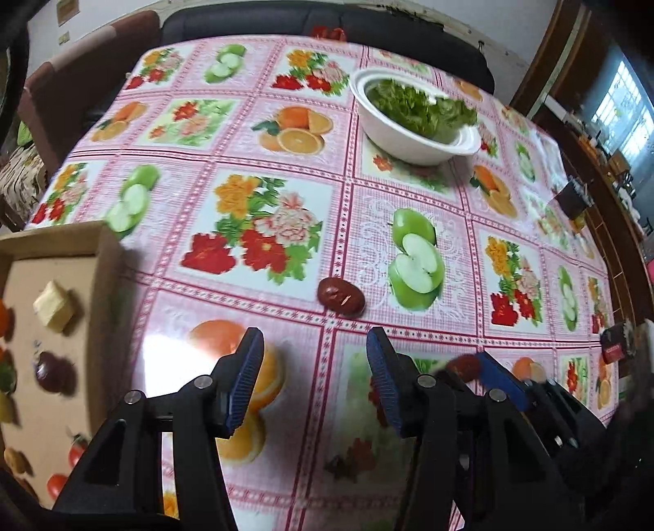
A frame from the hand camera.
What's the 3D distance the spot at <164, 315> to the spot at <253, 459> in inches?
4.2
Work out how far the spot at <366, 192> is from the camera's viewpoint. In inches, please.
8.1
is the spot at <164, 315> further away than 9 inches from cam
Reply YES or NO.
NO.
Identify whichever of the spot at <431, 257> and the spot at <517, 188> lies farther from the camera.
spot at <517, 188>
